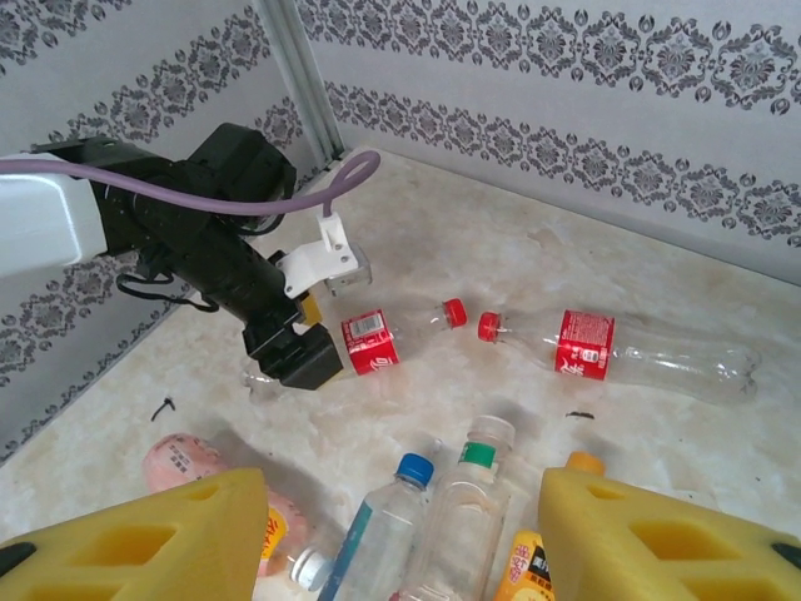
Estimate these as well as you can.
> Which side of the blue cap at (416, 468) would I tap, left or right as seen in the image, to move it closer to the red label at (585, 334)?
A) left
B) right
A
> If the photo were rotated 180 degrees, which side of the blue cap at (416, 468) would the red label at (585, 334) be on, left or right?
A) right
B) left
B
